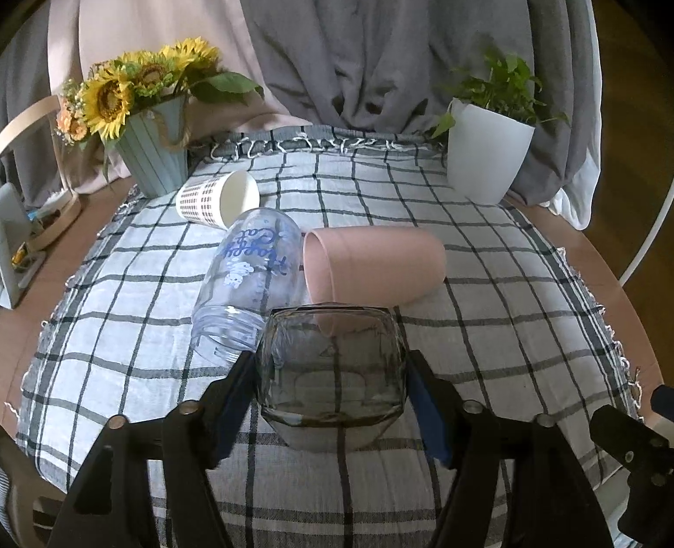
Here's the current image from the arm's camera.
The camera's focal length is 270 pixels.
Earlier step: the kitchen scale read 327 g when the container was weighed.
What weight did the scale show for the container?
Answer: 327 g
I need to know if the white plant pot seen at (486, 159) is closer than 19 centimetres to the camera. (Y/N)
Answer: N
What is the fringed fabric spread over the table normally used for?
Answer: Covering and protecting a table
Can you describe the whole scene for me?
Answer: A round table is covered with a black and white checked cloth, with several cups and clear containers lying or standing near the middle. A pot of sunflowers and a leafy plant in a white pot stand at the back, in front of grey and pale pink curtains. Black gripper fingers reach in from the bottom around a clear, dark-tinted container.
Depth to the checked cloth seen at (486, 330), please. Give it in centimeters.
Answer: ~21.6 centimetres
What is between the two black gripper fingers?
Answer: A clear, dark-tinted glass-like container is between the gripper fingers.
